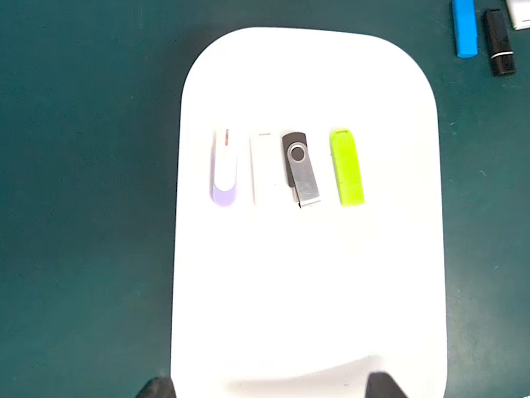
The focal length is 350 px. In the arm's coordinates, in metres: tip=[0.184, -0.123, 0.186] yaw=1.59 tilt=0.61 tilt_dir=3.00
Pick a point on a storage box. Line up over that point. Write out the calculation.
Storage box: at (310, 302)
Spot straight below the gripper: (247, 271)
Error right in the picture ≈ 0.048 m
Error up in the picture ≈ -0.022 m
Picture right, in the arm's axes = (cos(yaw), sin(yaw)) = (cos(1.59), sin(1.59)) = (-0.019, 1.000)
Picture up, in the arm's axes = (-sin(yaw), cos(yaw)) = (-1.000, -0.019)
Move = error right × picture right + error up × picture up = 0.048 × (-0.019, 1.000) + (-0.022) × (-1.000, -0.019) = (0.021, 0.048) m
Target = tip + move = (0.184, -0.123) + (0.021, 0.048) = (0.205, -0.075) m
Length of the move = √(0.021² + 0.048²) = 0.052 m
Already lined up (within 0.02 m)? 0.052 ≥ 0.02, so no
